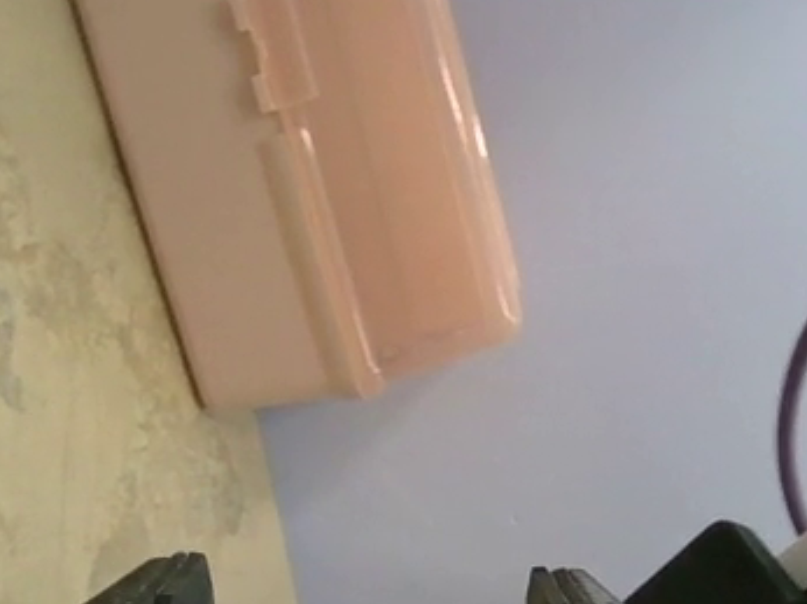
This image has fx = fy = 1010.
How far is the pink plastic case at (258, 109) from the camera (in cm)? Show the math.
True size ≈ 21.2 cm
Endpoints: (119, 145), (463, 58)
Apparent size = √((463 − 119)² + (145 − 58)²) = 355 px
Distance from the camera = focal length × true size ÷ apparent size = 1010 × 21.2 ÷ 355 = 60.3 cm
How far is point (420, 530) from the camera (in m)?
0.804
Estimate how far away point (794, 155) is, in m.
0.776
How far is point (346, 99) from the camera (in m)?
0.580
